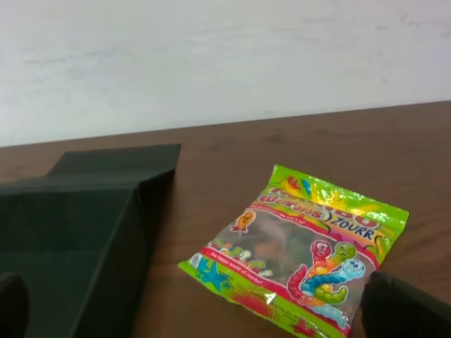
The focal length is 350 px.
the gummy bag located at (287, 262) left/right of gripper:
Right.
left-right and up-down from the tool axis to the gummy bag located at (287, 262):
Right: 7.9 centimetres, down: 11.7 centimetres.
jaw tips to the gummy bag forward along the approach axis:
15.9 centimetres.
